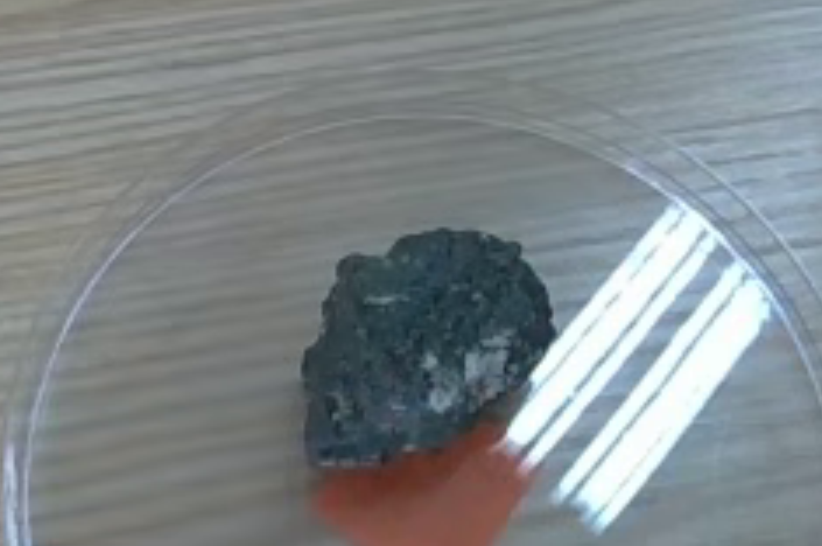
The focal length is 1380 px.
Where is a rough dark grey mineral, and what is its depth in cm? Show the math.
Pixel: (435, 323)
Opposite edges: (303, 373), (550, 308)
Apparent size = √((550 − 303)² + (373 − 308)²) = 255 px
Actual size ≈ 2.9 cm
Depth = focal length × actual size ÷ apparent size = 1380 × 2.9 ÷ 255 = 15.7 cm
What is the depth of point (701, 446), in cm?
15.9
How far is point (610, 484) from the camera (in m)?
0.158
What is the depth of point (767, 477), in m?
0.158
